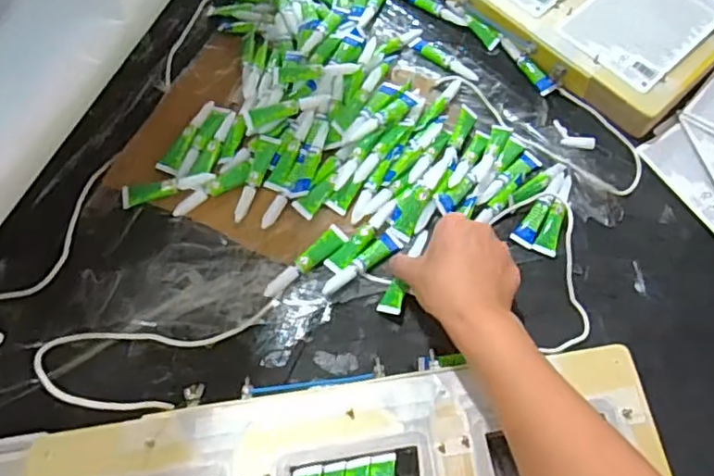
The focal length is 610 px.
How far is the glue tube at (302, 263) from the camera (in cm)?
51.4
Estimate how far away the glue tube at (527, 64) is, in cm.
64.1
